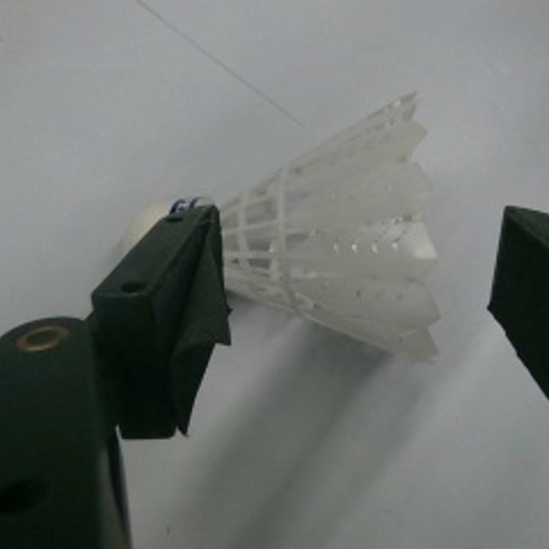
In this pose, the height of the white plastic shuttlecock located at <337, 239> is 57 millimeters.
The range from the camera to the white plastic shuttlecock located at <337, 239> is 102 millimeters.
